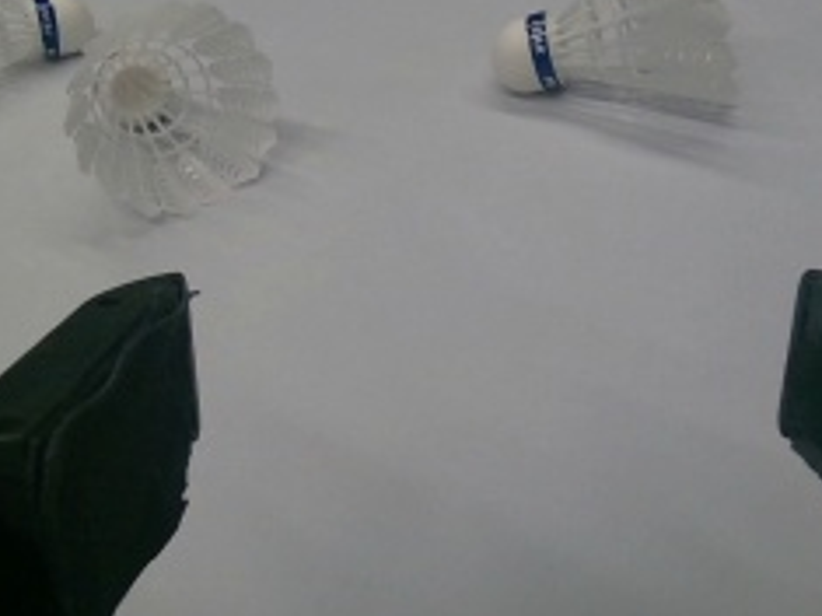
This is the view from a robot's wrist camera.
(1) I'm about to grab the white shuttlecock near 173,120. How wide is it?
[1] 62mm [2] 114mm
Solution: [1] 62mm
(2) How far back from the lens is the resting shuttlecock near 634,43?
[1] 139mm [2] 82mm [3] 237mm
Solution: [3] 237mm
